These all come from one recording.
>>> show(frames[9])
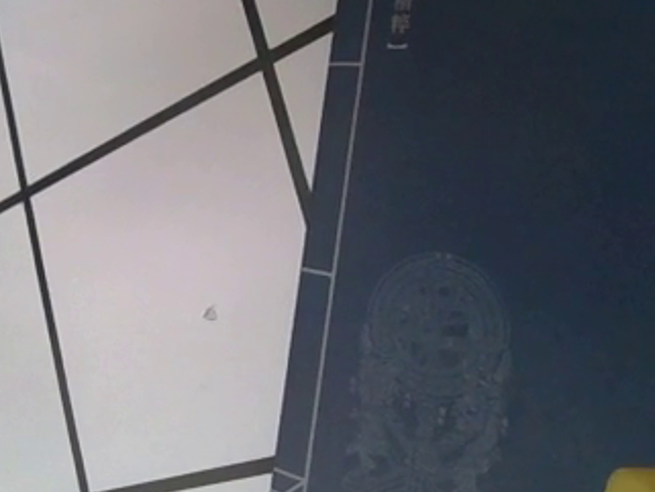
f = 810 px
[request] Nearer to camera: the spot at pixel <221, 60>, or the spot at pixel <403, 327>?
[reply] the spot at pixel <403, 327>
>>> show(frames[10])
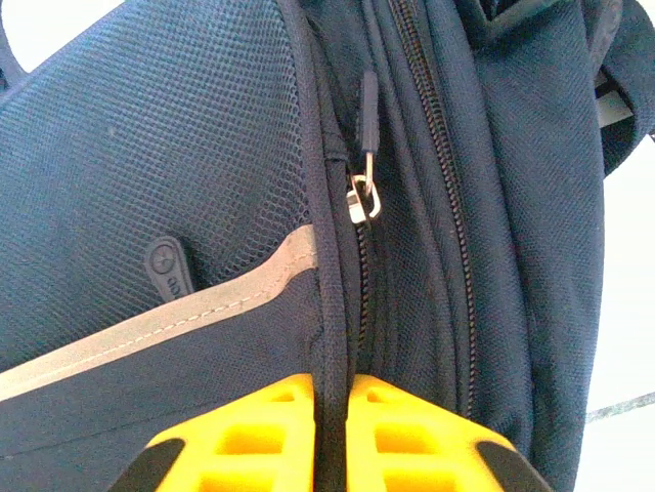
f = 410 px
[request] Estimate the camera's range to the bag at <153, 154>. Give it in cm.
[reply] approx. 10.3 cm
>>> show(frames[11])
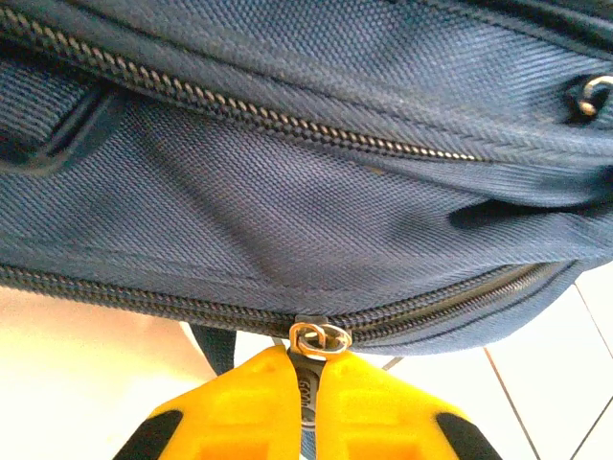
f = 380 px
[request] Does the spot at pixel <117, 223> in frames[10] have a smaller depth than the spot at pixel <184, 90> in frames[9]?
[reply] yes
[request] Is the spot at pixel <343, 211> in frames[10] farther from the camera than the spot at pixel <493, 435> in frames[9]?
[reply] no
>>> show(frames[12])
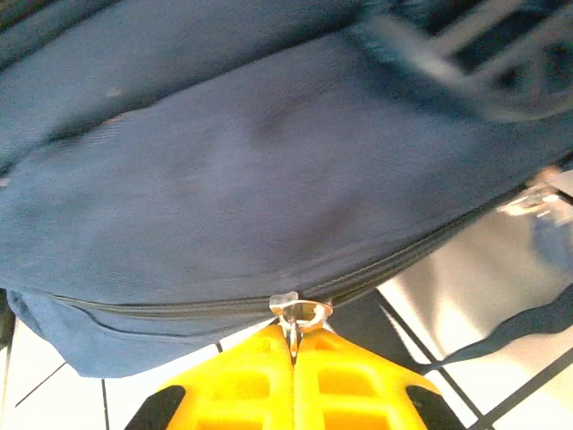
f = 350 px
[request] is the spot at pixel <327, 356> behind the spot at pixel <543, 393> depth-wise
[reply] no
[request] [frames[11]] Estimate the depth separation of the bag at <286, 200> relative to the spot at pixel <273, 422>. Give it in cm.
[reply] approx. 2.2 cm
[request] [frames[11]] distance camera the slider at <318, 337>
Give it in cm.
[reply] approx. 9.1 cm
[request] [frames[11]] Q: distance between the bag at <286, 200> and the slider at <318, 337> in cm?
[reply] approx. 3.4 cm
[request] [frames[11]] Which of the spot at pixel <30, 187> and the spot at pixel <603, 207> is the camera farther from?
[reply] the spot at pixel <603, 207>
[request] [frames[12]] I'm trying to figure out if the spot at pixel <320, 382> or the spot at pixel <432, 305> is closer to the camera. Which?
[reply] the spot at pixel <320, 382>
